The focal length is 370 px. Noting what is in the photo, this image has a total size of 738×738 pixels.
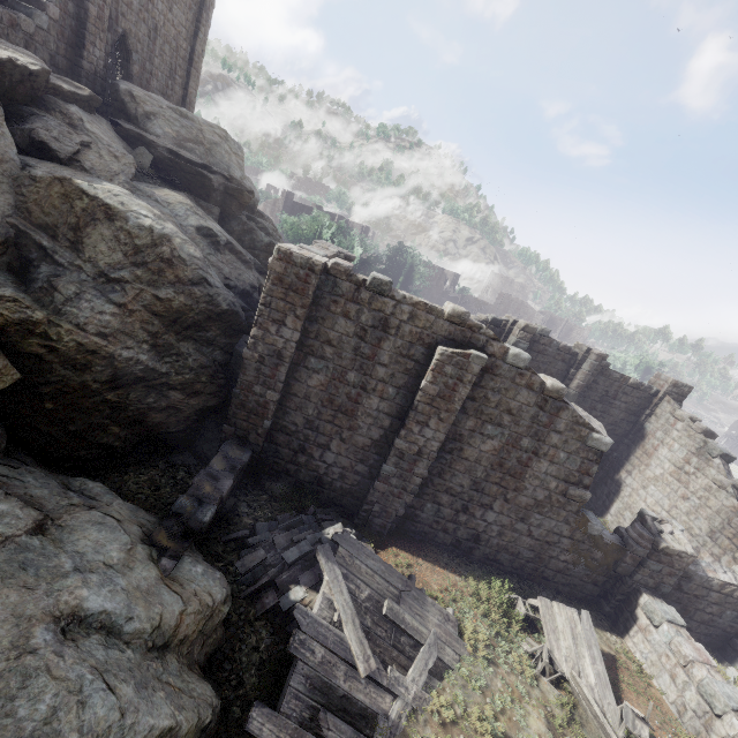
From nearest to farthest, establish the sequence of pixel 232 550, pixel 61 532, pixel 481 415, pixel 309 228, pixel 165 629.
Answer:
1. pixel 165 629
2. pixel 61 532
3. pixel 232 550
4. pixel 481 415
5. pixel 309 228

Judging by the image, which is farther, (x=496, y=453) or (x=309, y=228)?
(x=309, y=228)

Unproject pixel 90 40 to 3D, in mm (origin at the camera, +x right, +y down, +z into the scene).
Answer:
(-11474, -13517, 15203)

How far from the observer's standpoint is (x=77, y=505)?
297 inches

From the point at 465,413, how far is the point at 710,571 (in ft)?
35.1

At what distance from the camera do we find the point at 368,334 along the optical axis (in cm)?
1049

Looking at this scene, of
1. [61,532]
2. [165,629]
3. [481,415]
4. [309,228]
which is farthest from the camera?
[309,228]

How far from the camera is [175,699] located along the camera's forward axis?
213 inches

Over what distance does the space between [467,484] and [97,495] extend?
9.97 metres

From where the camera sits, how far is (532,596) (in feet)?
40.2

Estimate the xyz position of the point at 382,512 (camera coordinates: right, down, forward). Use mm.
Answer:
(429, 4644, 11938)

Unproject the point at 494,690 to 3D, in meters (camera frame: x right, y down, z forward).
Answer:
(2.94, 7.54, 8.66)

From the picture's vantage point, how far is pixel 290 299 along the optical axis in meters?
9.95

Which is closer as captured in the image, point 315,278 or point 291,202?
point 315,278

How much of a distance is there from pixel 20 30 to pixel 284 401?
52.0ft

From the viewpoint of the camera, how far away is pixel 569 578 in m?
13.0

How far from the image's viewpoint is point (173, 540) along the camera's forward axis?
302 inches

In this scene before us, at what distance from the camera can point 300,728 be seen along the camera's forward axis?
6.16 m

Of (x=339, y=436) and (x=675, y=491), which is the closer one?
(x=339, y=436)

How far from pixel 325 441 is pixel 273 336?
3729 millimetres

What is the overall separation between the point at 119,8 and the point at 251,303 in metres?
14.9

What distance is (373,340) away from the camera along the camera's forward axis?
1054 cm

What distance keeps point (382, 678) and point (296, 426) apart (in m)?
6.61
